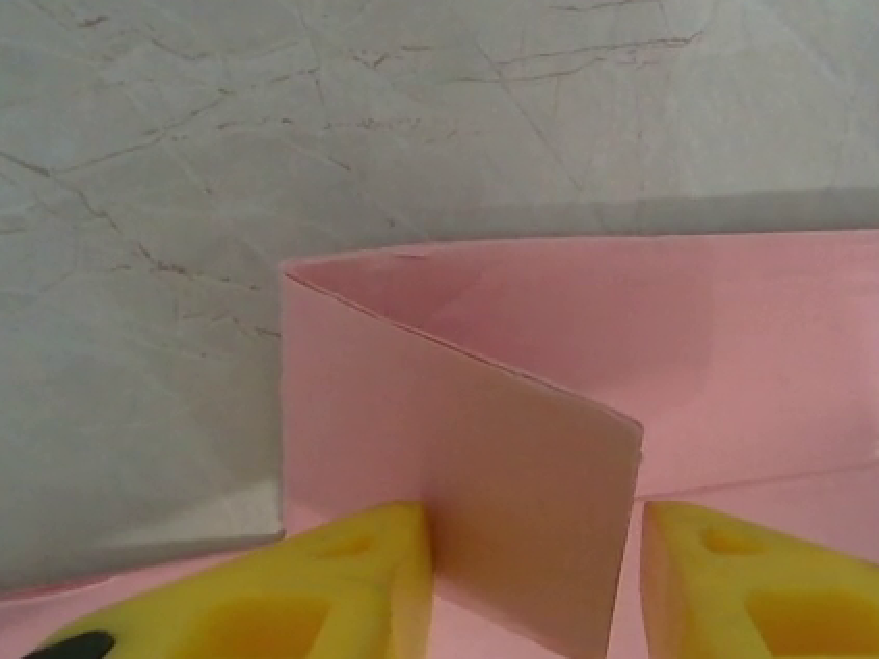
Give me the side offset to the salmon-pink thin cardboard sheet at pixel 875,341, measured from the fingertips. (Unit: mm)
55 mm right.
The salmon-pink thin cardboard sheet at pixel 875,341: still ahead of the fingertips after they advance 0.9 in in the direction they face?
Yep.
